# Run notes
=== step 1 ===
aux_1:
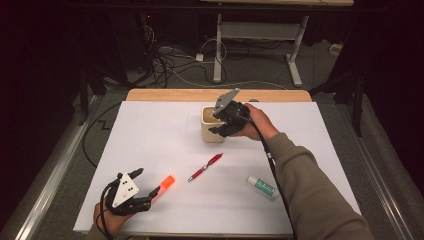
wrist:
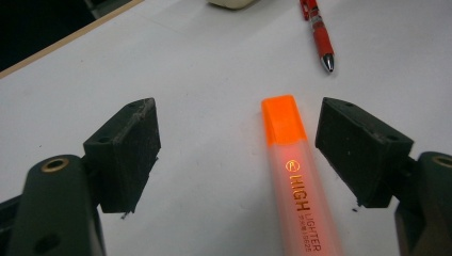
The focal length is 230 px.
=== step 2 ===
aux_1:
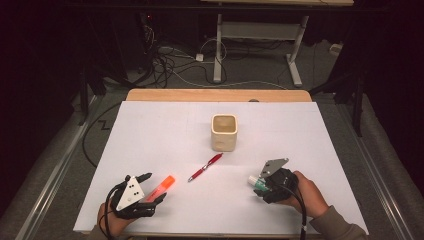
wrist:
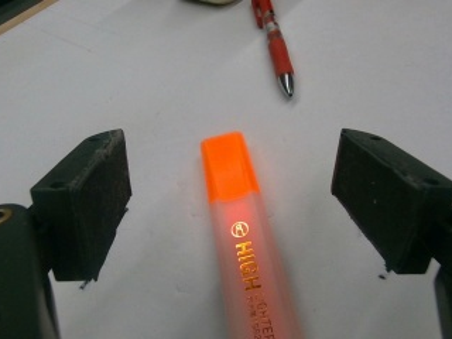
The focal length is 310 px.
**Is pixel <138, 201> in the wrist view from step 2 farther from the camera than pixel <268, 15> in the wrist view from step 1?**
No

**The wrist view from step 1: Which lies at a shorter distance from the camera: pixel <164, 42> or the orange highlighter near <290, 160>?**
The orange highlighter near <290, 160>

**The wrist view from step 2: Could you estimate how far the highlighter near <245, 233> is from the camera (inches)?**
Roughly 4.9 in

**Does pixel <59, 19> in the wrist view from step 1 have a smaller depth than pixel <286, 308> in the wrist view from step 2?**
No

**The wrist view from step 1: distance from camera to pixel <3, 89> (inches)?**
Roughly 11.6 in

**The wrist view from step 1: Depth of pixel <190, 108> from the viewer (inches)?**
Roughly 7.6 in

